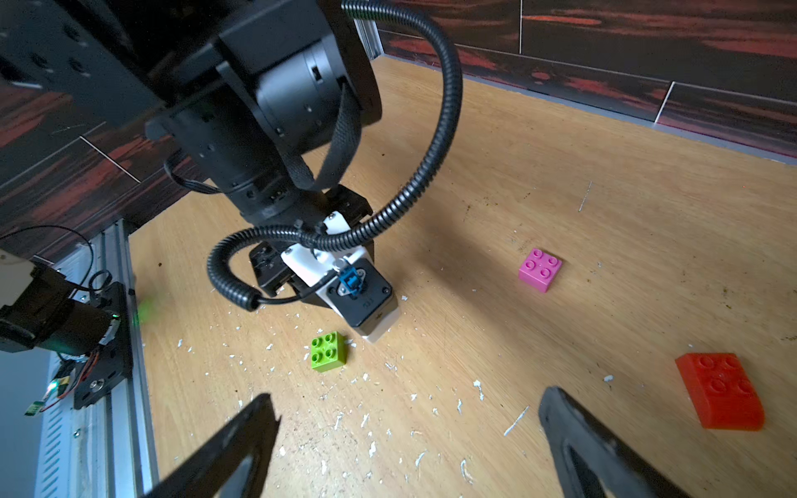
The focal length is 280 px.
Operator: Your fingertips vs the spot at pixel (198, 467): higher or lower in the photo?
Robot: higher
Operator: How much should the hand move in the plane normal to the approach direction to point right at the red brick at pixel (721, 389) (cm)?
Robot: right by 23.3 centimeters, down by 9.1 centimeters
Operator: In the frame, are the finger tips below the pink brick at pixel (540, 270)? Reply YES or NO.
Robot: YES
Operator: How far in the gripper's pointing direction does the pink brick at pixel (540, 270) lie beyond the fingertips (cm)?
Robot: 18.8 centimeters
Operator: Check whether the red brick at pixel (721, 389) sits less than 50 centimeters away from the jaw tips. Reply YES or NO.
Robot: YES
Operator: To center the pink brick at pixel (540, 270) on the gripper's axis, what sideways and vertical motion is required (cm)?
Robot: right by 14.2 centimeters, down by 6.2 centimeters
